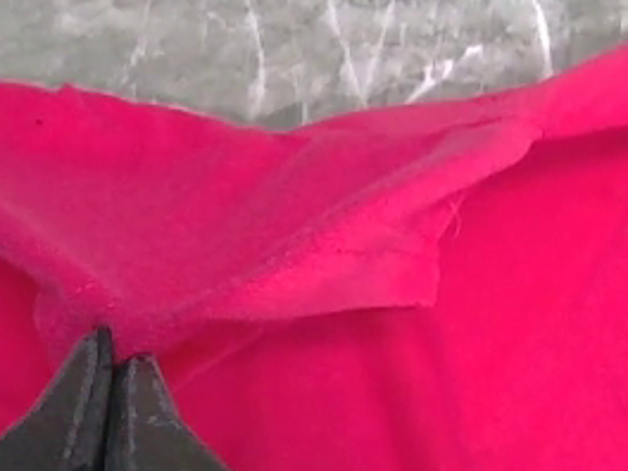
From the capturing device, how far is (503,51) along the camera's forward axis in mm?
383

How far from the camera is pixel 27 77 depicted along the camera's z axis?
0.30 m

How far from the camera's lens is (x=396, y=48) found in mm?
363

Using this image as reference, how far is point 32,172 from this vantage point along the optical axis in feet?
0.88

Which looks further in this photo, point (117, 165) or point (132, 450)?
point (117, 165)

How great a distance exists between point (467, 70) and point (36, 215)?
192mm

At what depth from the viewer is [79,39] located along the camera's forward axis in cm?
31.2

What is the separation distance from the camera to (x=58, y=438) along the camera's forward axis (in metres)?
0.10

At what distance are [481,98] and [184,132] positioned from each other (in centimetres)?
12.8

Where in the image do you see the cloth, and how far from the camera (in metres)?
[208, 222], 0.275 metres

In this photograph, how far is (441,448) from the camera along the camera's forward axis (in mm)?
340

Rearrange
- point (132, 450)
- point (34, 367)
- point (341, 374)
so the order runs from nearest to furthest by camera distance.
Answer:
point (132, 450) < point (34, 367) < point (341, 374)

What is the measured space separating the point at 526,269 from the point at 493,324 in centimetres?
2.6

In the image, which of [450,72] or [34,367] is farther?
[450,72]

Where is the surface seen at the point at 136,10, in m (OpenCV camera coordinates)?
(-0.062, -0.079, 0.322)

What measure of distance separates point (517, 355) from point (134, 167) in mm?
166

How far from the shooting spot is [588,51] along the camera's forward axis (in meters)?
0.40

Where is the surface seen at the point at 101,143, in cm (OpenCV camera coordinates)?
(-6.6, -2.8, 28.3)
